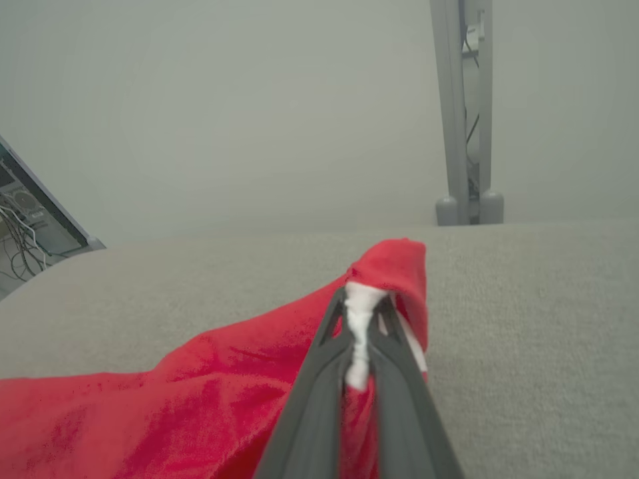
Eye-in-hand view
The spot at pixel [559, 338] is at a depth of 17.1 centimetres.
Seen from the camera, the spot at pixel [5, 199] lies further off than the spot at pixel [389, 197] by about 89.3 centimetres.
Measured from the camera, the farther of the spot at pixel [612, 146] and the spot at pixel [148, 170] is the spot at pixel [148, 170].
